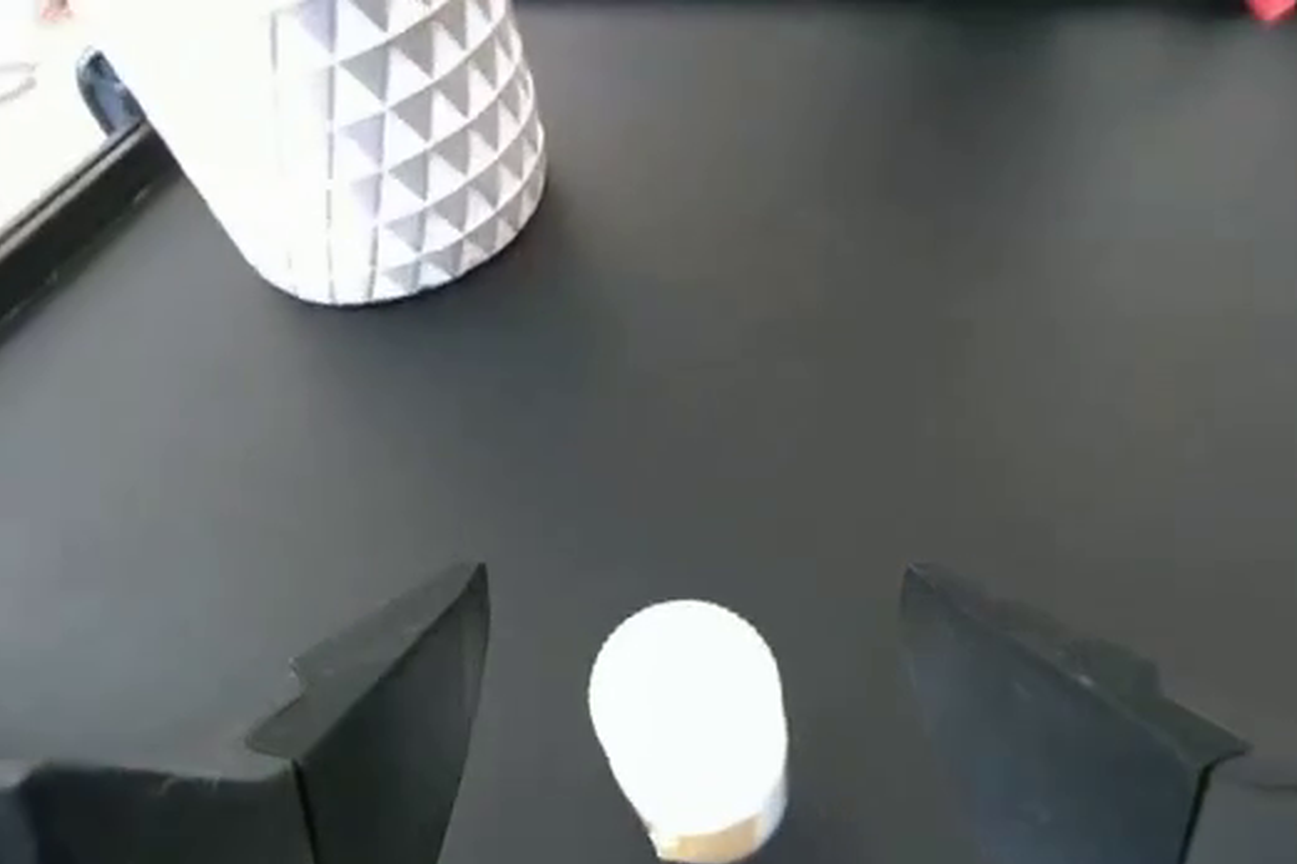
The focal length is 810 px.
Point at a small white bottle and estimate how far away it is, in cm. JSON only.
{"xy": [685, 723], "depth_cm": 12.9}
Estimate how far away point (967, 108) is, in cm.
31.3
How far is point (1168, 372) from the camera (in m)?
0.224
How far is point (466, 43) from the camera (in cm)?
25.4
